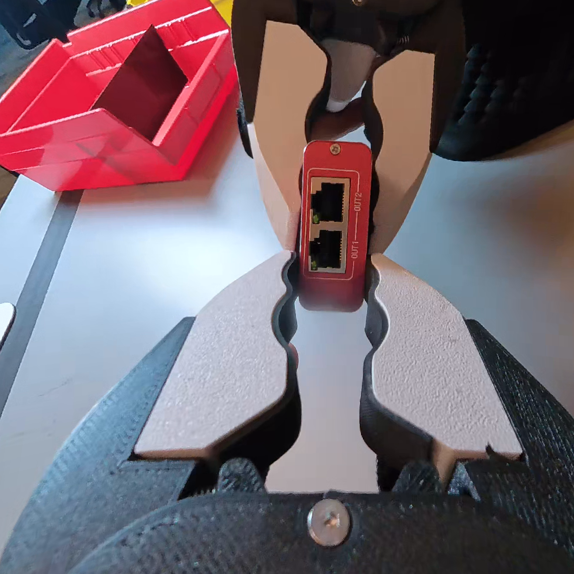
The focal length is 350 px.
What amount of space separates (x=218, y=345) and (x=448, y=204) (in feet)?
0.730

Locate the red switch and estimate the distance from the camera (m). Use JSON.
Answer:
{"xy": [332, 226], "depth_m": 0.119}

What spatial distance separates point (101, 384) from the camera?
324 mm

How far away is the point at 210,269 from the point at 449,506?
300 millimetres

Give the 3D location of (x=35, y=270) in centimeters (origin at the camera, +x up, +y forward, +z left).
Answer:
(2.0, 47.2, 30.1)

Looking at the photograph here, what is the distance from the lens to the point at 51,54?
1.805ft

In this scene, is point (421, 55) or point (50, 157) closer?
point (421, 55)

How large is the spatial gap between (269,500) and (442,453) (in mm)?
31

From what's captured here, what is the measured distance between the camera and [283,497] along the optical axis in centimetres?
5.4

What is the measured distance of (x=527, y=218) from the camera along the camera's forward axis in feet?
0.700

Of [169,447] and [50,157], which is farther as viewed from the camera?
[50,157]

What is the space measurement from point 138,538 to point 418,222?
0.808ft

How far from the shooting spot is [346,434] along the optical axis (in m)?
0.207

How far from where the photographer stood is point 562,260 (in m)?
0.192

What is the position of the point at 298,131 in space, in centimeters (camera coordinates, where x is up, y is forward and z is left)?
(6.2, 14.0, -0.6)

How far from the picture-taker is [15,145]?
1.461ft

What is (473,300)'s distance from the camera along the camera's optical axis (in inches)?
8.15
